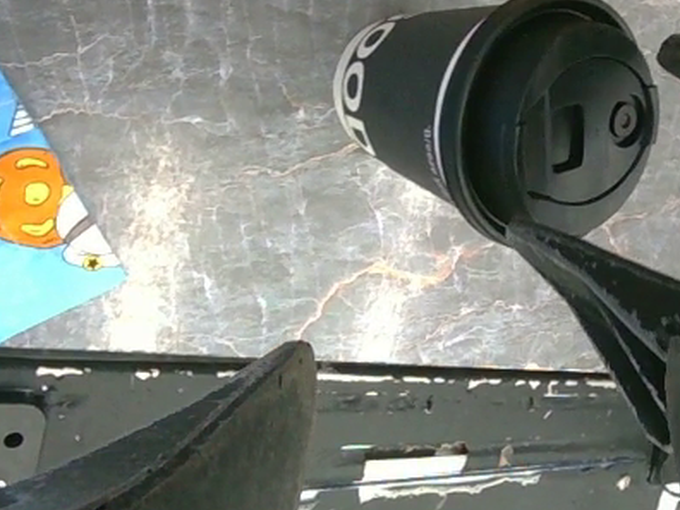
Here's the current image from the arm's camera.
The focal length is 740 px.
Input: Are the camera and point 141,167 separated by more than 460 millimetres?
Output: No.
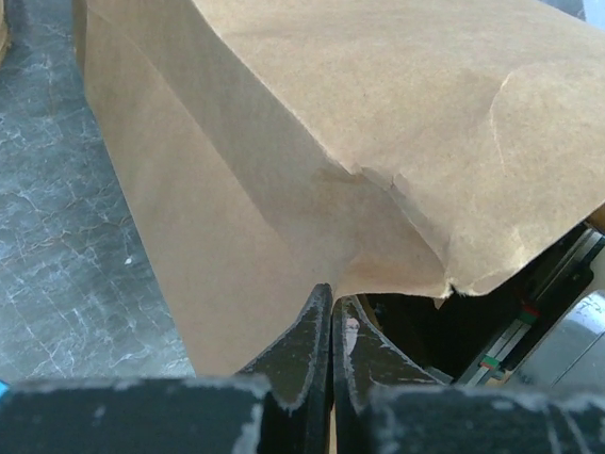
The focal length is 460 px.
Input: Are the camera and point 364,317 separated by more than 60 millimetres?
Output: Yes.
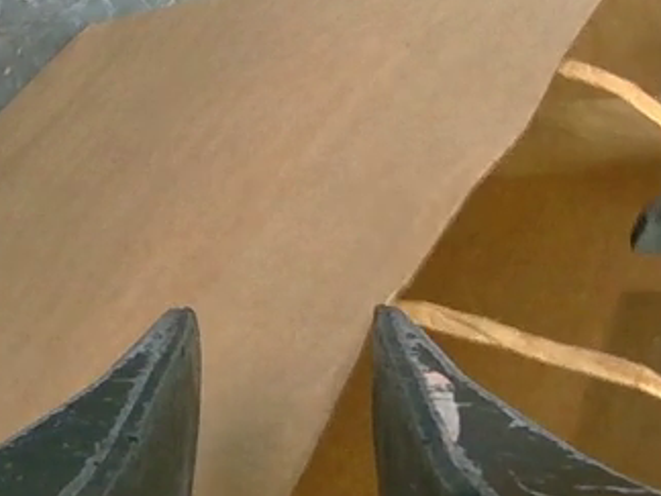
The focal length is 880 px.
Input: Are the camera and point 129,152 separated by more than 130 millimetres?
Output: Yes.
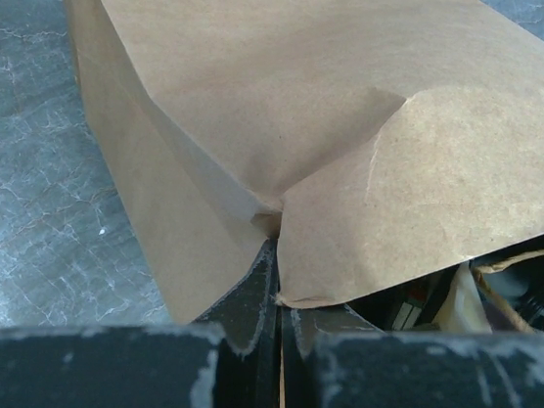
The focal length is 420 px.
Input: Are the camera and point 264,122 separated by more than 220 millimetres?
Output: No.
